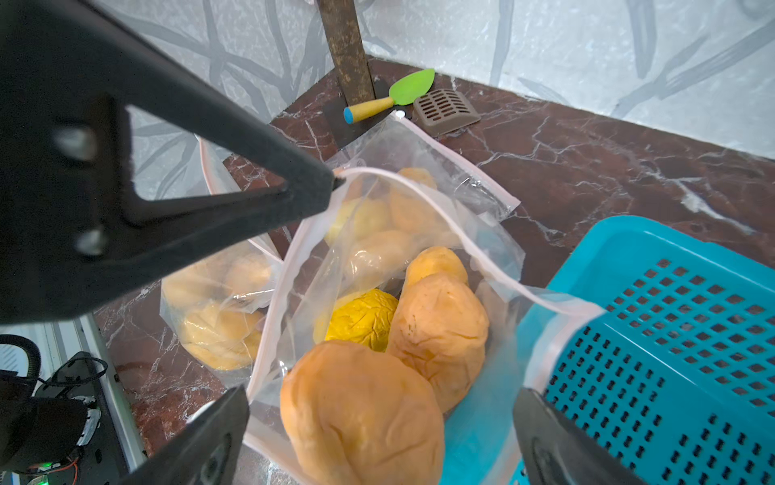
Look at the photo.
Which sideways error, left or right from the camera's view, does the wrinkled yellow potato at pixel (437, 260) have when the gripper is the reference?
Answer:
Right.
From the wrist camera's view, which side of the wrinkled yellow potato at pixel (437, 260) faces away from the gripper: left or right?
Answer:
Right.
